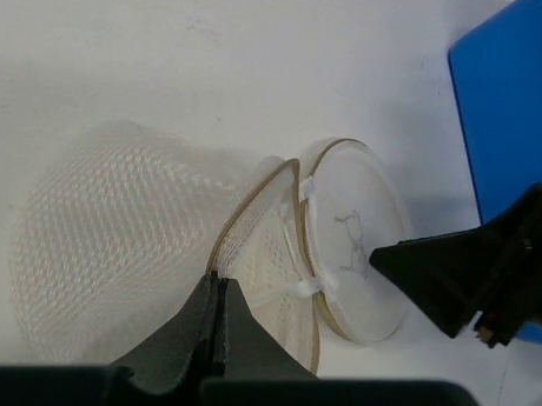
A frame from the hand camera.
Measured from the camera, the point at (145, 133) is 29 cm away.
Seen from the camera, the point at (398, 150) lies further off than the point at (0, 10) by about 20 cm.
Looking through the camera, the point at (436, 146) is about 49 cm away.
